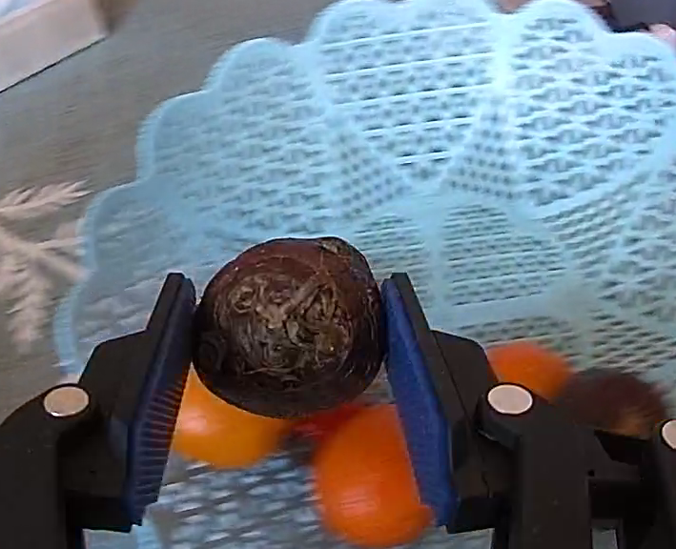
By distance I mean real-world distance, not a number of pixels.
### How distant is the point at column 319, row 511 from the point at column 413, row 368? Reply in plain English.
Close to 3.2 inches.

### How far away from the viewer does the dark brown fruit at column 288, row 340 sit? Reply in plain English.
It's 4.4 inches away.

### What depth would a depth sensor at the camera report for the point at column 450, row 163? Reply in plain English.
Roughly 8.8 inches.

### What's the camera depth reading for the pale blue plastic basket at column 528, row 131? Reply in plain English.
8.3 inches or so.

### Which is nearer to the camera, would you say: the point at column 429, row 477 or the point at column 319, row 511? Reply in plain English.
The point at column 429, row 477 is closer to the camera.

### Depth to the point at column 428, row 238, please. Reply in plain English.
The depth is 8.4 inches.

